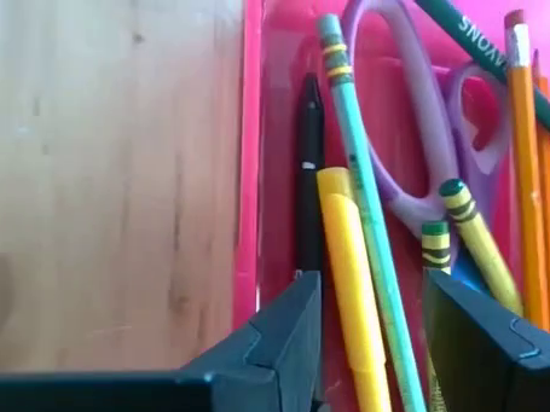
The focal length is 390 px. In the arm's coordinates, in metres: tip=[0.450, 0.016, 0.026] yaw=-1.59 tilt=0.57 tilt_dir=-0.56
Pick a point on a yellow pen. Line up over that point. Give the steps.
Yellow pen: pixel (343, 278)
Spot straight below the gripper: (357, 286)
Gap right in the picture ≈ -0.003 m
Gap up in the picture ≈ 0.002 m
Picture right, in the arm's axes = (cos(yaw), sin(yaw)) = (cos(-1.59), sin(-1.59)) = (-0.019, -1.000)
Picture up, in the arm's axes = (-sin(yaw), cos(yaw)) = (1.000, -0.019)
Move = gap right × picture right + gap up × picture up = -0.003 × (-0.019, -1.000) + 0.002 × (1.000, -0.019) = (0.002, 0.003) m
Goal = tip + move = (0.450, 0.016) + (0.002, 0.003) = (0.452, 0.019) m
Length of the move = √(0.002² + 0.003²) = 0.004 m
Lined up to begin with (within 0.02 m)? 0.004 < 0.02, so yes
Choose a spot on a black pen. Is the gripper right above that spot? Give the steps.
Black pen: pixel (308, 169)
Spot straight below the gripper: (357, 286)
Gap right in the picture ≈ -0.014 m
Gap up in the picture ≈ 0.036 m
Picture right, in the arm's axes = (cos(yaw), sin(yaw)) = (cos(-1.59), sin(-1.59)) = (-0.019, -1.000)
Picture up, in the arm's axes = (-sin(yaw), cos(yaw)) = (1.000, -0.019)
Move = gap right × picture right + gap up × picture up = -0.014 × (-0.019, -1.000) + 0.036 × (1.000, -0.019) = (0.036, 0.013) m
Goal = tip + move = (0.450, 0.016) + (0.036, 0.013) = (0.486, 0.029) m
Length of the move = √(0.036² + 0.013²) = 0.038 m
Lined up (within 0.02 m)? 0.038 ≥ 0.02, so no
